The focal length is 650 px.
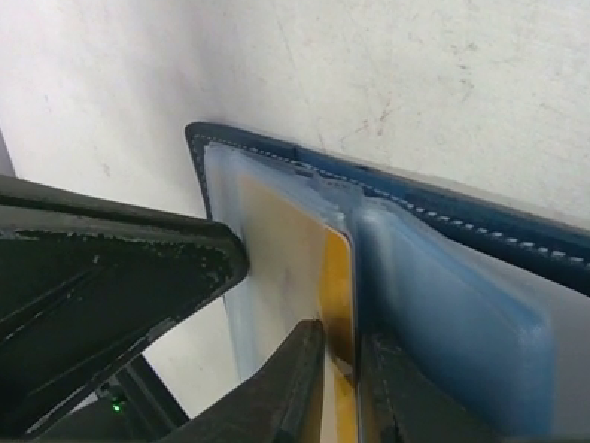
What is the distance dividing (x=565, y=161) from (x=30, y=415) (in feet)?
0.468

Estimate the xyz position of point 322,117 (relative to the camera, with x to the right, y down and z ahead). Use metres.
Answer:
(0.007, -0.023, 0.147)

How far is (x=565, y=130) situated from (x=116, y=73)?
20.3 cm

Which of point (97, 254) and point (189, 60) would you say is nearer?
point (97, 254)

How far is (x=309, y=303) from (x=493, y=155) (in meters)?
0.068

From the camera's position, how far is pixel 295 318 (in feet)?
0.556

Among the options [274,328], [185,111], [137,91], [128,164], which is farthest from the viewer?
[128,164]

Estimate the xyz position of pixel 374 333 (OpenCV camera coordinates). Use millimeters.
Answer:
(16, 23, 130)

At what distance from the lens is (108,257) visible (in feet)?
0.547

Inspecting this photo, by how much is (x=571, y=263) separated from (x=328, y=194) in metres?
0.061

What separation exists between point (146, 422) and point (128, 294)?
0.296m

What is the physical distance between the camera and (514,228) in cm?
10.6

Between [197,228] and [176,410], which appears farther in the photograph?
[176,410]

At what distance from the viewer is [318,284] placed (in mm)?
152

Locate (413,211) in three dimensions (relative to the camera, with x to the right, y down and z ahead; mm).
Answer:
(24, -2, 127)

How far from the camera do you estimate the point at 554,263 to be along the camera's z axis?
0.100 metres

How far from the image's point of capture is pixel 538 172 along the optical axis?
99 mm

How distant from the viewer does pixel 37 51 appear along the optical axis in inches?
14.11

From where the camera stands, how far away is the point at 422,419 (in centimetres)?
8.5

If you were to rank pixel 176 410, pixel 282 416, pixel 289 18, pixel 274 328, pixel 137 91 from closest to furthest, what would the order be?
pixel 282 416
pixel 289 18
pixel 274 328
pixel 137 91
pixel 176 410

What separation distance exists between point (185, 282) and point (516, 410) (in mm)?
99

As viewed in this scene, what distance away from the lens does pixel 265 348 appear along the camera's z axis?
0.197m

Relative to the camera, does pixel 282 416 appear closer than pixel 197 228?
Yes
